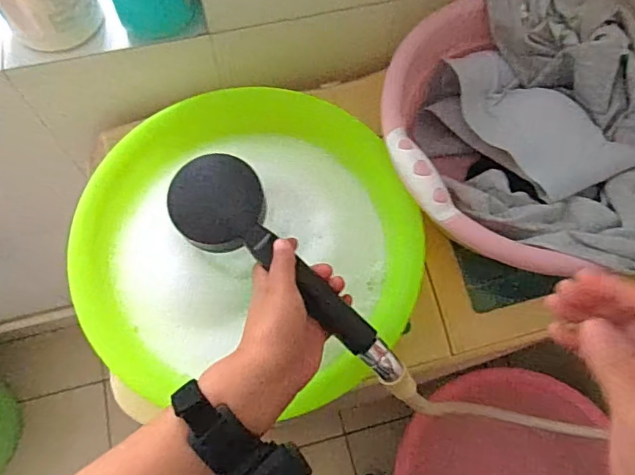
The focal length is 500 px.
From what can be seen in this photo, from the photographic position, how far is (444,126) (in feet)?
2.190

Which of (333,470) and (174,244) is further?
(333,470)

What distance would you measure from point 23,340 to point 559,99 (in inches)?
53.82

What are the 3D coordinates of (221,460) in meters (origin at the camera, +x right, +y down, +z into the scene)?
(-0.066, 0.154, 0.348)

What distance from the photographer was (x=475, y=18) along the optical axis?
2.023 ft

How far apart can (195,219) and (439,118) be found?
36.0cm

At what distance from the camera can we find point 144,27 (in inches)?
23.50

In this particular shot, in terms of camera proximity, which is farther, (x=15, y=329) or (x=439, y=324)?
(x=15, y=329)

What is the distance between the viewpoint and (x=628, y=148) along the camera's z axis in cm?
56.3

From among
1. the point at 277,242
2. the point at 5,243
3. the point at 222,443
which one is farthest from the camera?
the point at 5,243

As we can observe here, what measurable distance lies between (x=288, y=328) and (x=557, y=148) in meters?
0.402

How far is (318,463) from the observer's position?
1.257 metres

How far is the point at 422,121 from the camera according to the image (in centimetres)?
66.9

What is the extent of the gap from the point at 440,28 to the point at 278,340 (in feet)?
1.408

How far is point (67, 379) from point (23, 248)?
402 millimetres

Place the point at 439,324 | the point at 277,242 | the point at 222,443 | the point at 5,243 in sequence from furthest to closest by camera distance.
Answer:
the point at 5,243 → the point at 439,324 → the point at 277,242 → the point at 222,443

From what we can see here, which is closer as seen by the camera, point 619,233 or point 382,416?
point 619,233

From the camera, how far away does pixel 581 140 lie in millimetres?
582

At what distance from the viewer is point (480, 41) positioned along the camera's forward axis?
63.9 centimetres

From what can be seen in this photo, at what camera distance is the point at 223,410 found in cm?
35.1

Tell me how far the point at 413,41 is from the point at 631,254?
1.058ft

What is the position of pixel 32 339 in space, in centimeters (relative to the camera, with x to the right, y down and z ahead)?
(-76.5, 27.3, 135.5)

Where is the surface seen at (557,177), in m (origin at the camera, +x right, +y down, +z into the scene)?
(0.270, -0.067, 0.567)
